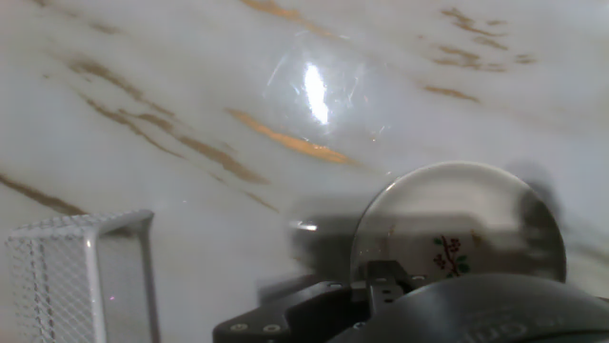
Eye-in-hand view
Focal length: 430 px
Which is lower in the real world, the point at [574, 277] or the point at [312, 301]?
point at [574, 277]
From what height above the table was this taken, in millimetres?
227
